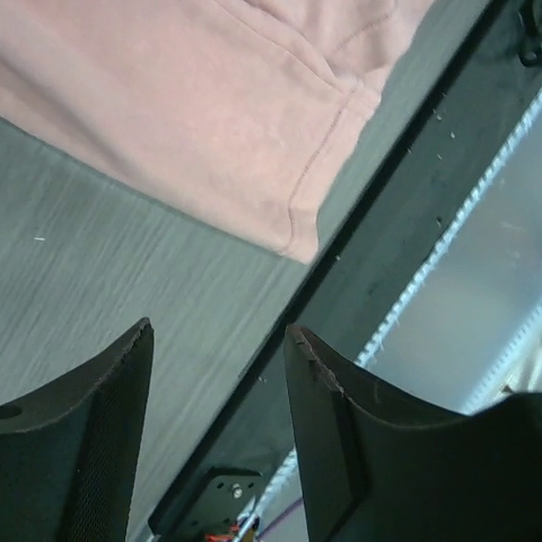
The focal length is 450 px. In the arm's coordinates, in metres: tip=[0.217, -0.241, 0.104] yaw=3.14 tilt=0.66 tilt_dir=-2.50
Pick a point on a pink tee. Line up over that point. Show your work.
Pink tee: pixel (207, 103)
Spot straight below the gripper: (123, 233)
Gap right in the picture ≈ 0.043 m
Gap up in the picture ≈ 0.059 m
Picture right, in the arm's axes = (cos(yaw), sin(yaw)) = (cos(3.14), sin(3.14)) = (-1.000, 0.002)
Picture up, in the arm's axes = (-sin(yaw), cos(yaw)) = (-0.002, -1.000)
Move = gap right × picture right + gap up × picture up = 0.043 × (-1.000, 0.002) + 0.059 × (-0.002, -1.000) = (-0.043, -0.059) m
New position = tip + move = (0.217, -0.241) + (-0.043, -0.059) = (0.174, -0.300) m
Length of the move = √((-0.043)² + (-0.059)²) = 0.073 m
Lined up before the move (within 0.02 m)? 0.073 ≥ 0.02, so no
